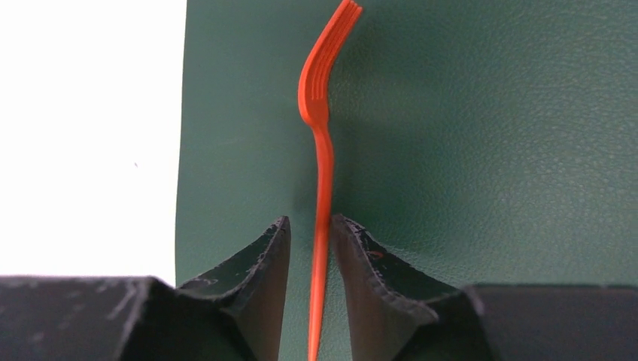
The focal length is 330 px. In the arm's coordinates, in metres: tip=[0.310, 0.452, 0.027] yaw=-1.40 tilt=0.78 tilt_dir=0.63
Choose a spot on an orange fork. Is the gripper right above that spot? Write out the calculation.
Orange fork: at (323, 173)
Spot straight below the gripper: (316, 222)
Error right in the image ~ 0.006 m
Error up in the image ~ 0.023 m
Image right, in the arm's axes = (cos(yaw), sin(yaw)) = (cos(-1.40), sin(-1.40)) = (0.170, -0.985)
Image up, in the arm's axes = (-sin(yaw), cos(yaw)) = (0.985, 0.170)
Move = error right * image right + error up * image up = 0.006 * (0.170, -0.985) + 0.023 * (0.985, 0.170) = (0.024, -0.002) m
Target = tip + move = (0.310, 0.452) + (0.024, -0.002) = (0.334, 0.450) m
Length of the move = sqrt(0.024**2 + (-0.002)**2) = 0.024 m
Lined up (within 0.02 m)? 0.024 >= 0.02, so no
